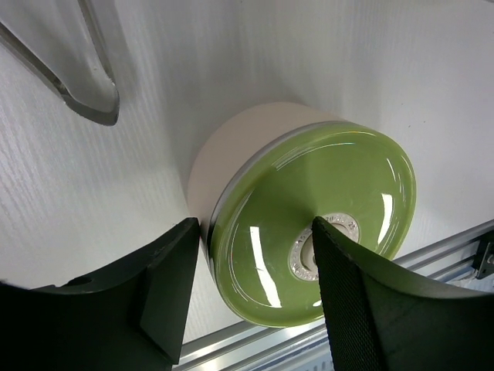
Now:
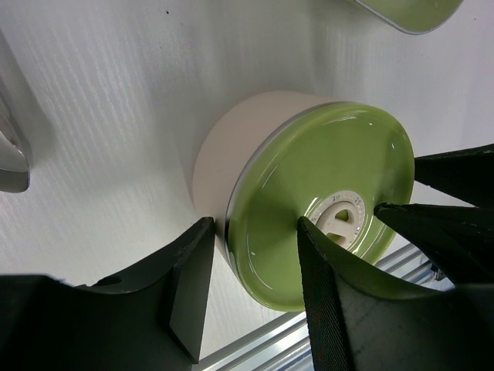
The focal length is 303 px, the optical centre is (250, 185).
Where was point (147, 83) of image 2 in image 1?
[225, 36]
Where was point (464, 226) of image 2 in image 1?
moved
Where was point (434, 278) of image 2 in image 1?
[473, 277]
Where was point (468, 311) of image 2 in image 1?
on the gripper
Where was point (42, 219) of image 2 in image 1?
[117, 160]
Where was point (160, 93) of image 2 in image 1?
[235, 48]
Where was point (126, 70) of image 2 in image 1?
[208, 22]
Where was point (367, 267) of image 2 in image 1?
on the gripper
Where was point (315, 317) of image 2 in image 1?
on the gripper
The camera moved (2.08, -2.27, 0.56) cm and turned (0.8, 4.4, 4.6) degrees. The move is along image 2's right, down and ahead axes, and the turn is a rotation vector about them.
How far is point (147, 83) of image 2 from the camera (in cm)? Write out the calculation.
In image 1: (225, 36)
Lens distortion: small
With the camera's turn undone = (225, 36) rotated by (-0.8, -4.4, -4.6) degrees = (190, 43)
Parallax in x = 190 − 147 = 43 px
Pixels from centre = 190 − 250 = -60 px
Depth = (focal length × move right − pixels from centre × move ahead) / parallax = (303 × 2.08 − (-60) × 0.56) / 43 = (630.24 − (-33.6)) / 43 = 663.84 / 43 = 15.4 cm
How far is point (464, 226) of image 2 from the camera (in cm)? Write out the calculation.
In image 1: it moved, so can't triangulate
Depth by eye ≈ 13.4 cm
